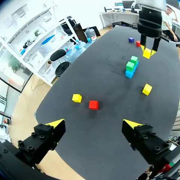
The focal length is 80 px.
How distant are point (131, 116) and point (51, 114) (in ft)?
1.284

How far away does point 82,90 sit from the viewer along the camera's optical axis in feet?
1.274

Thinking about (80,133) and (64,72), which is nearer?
(80,133)

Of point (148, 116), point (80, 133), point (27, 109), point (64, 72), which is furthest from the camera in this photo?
point (27, 109)

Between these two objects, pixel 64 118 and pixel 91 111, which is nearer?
pixel 91 111

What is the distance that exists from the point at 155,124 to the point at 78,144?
12.82 inches

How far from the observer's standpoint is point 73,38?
5.142 ft

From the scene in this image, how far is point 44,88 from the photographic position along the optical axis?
1772 millimetres

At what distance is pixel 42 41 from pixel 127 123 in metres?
1.947

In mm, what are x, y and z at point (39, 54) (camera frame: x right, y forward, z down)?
(-909, 1108, -648)

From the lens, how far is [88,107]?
339 mm

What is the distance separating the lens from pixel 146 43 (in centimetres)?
39.3

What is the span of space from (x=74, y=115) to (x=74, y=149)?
161mm

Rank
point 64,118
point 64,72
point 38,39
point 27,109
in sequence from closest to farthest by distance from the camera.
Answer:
point 64,118 → point 64,72 → point 38,39 → point 27,109

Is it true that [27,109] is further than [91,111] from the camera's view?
Yes

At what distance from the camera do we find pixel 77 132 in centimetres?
30.0

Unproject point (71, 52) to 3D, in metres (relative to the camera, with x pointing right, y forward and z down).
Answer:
(-0.351, 1.303, -0.683)

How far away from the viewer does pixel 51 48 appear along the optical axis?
3.976ft

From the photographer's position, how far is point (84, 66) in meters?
0.465

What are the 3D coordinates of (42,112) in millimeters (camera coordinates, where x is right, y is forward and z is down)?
(-301, 420, 136)

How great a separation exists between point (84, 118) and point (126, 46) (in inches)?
20.19

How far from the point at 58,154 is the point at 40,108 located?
31.0 cm

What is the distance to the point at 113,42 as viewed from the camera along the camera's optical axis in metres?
0.495
